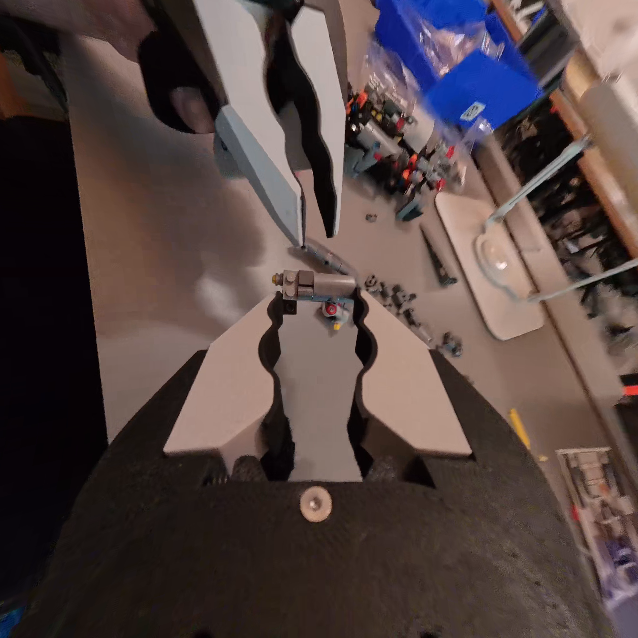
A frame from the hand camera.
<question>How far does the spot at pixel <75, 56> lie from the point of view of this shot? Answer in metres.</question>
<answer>~0.192 m</answer>
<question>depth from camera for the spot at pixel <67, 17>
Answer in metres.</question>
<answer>~0.160 m</answer>
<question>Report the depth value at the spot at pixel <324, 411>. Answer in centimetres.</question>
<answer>~19.7 cm</answer>
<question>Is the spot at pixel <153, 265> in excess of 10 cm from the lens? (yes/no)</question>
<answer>Yes</answer>
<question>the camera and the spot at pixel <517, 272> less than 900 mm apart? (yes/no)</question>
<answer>Yes</answer>
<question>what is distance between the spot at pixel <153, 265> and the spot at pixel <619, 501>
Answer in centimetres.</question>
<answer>~61.1 cm</answer>
